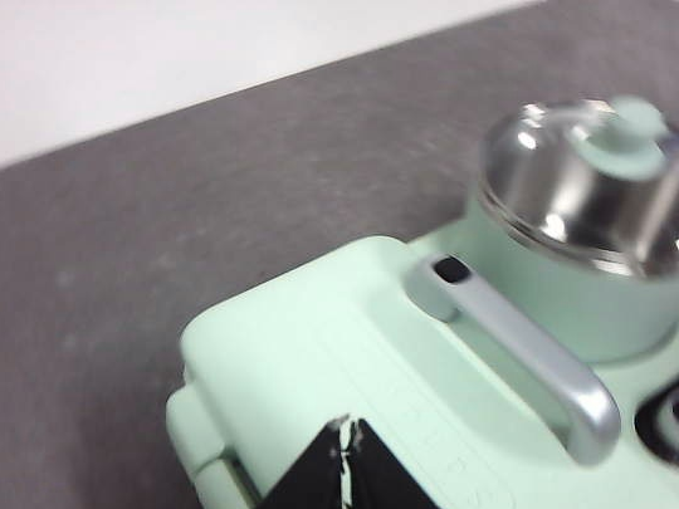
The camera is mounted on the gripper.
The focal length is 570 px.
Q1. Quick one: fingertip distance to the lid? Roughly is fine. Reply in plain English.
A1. roughly 11 inches

